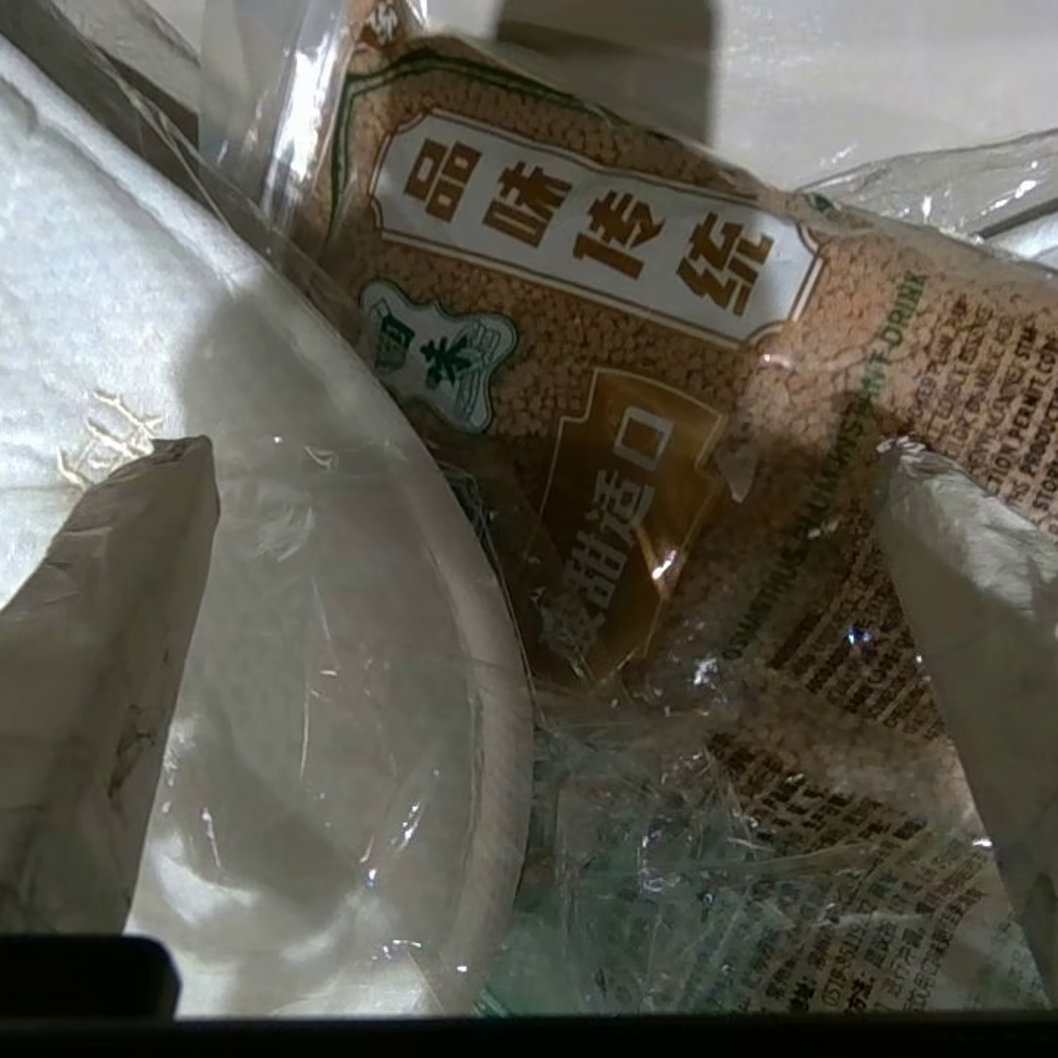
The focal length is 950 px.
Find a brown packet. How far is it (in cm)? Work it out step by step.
Location: (659, 334)
Edge pixels: (747, 795), (958, 243)
Apparent size = sqrt((958 - 747)^2 + (795 - 243)^2) = 591 px
Physical size ≈ 9.9 cm
Distance = focal length * physical size / apparent size = 950 * 9.9 / 591 = 15.9 cm
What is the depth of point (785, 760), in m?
0.165
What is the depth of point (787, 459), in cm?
15.4
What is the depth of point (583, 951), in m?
0.187
